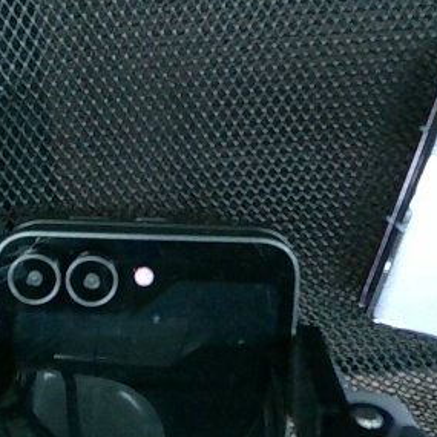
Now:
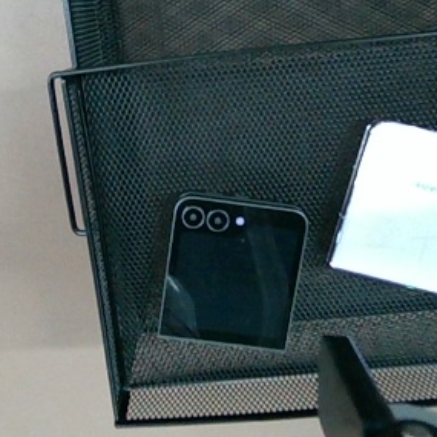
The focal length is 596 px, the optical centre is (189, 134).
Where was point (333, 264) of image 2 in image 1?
[375, 317]
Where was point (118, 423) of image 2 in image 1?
out of view
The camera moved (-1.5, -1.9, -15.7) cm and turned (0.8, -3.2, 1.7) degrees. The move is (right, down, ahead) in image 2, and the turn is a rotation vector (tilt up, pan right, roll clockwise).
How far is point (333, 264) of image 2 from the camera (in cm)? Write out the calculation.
Same point in image 1: (375, 317)
Lens distortion: small
With the camera's turn undone = (375, 317) rotated by (-0.8, 3.2, -1.7) degrees = (419, 324)
Parallax in x = 419 − 333 = 86 px
Pixels from centre = 419 − 189 = 230 px
Depth = (focal length × move right − pixels from centre × move ahead) / parallax = (596 × (-1.5) − 230 × (-15.7)) / 86 = (-894 − (-3611)) / 86 = 2717 / 86 = 31.6 cm
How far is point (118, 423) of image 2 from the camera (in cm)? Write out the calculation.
Same point in image 1: out of view, so can't triangulate
Depth ≈ 32.7 cm
